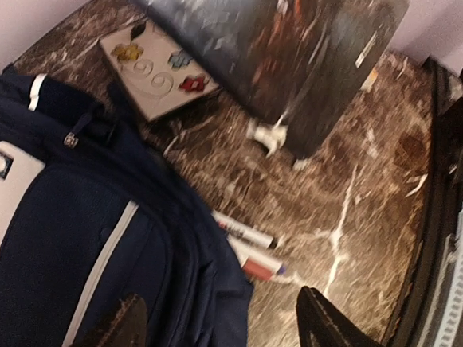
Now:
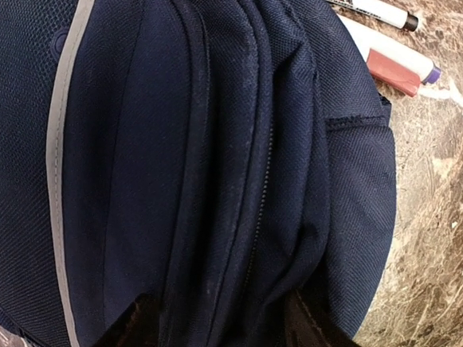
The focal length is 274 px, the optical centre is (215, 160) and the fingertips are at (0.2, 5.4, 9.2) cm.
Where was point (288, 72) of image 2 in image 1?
[204, 272]
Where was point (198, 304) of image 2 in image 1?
out of view
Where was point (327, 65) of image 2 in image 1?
[222, 268]
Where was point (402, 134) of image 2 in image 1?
[260, 299]
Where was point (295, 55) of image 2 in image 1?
[208, 265]
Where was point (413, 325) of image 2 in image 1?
out of view
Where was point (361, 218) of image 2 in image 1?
[228, 332]
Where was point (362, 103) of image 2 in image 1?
[234, 285]
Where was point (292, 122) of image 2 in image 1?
[202, 292]
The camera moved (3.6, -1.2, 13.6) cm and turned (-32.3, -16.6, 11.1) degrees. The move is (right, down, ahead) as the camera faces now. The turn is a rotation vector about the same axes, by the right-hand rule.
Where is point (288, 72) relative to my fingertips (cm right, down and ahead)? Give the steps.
In image 1: (204, 272)
Lens distortion: too large to triangulate
Depth ~ 8.2 cm
Right of the camera ~ 2.3 cm
Down from the camera ~ -2.8 cm
From the fingertips = (right, down, depth) - fingertips = (2.3, -2.8, 8.2) - (0.2, 5.4, 9.2) = (2.1, -8.2, -1.0) cm
Would the fingertips close on that exact spot? no
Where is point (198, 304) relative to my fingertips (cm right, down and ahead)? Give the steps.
In image 1: out of view, so can't triangulate
Depth ~ 8.7 cm
Right of the camera ~ -0.6 cm
Down from the camera ~ 5.1 cm
From the fingertips = (right, down, depth) - fingertips = (-0.6, 5.1, 8.7) - (0.2, 5.4, 9.2) = (-0.8, -0.3, -0.5) cm
Would the fingertips close on that exact spot? yes
